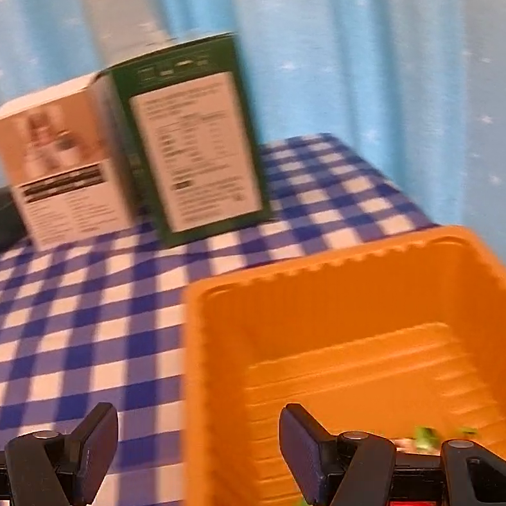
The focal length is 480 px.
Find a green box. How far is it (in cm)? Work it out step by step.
Pixel: (180, 101)
Edges: (127, 155), (253, 127)
Apparent size = √((253 - 127)² + (155 - 127)²) = 129 px
Actual size ≈ 12.8 cm
Distance from the camera = focal length × actual size / apparent size = 480 × 12.8 / 129 = 47.6 cm
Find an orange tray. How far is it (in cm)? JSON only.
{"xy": [390, 336], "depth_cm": 33.5}
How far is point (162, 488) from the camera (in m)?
0.284
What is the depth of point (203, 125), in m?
0.450
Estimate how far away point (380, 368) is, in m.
0.316
